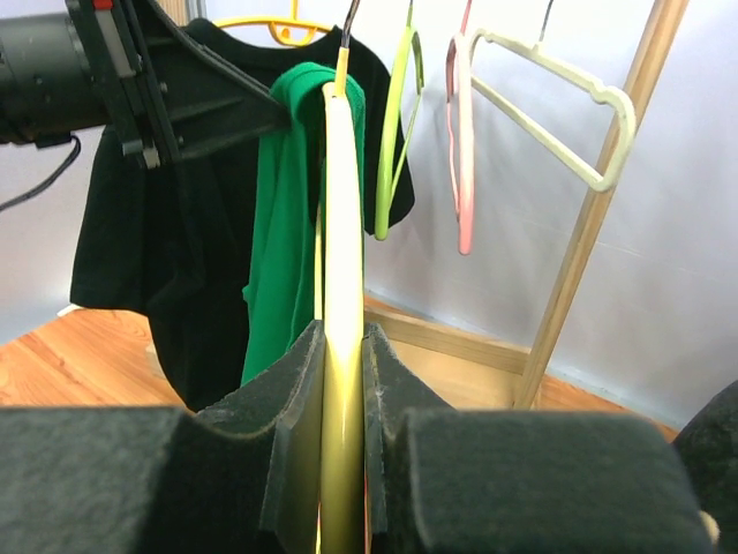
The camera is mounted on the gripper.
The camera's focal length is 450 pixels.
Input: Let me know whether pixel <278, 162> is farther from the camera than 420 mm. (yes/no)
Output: No
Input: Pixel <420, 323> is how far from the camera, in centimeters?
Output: 76.2 cm
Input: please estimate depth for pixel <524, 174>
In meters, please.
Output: 0.665 m
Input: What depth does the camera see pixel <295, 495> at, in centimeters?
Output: 7.4 cm
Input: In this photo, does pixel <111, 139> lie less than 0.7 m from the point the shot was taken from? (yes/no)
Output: Yes
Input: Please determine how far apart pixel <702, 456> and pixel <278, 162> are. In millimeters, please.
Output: 438 mm
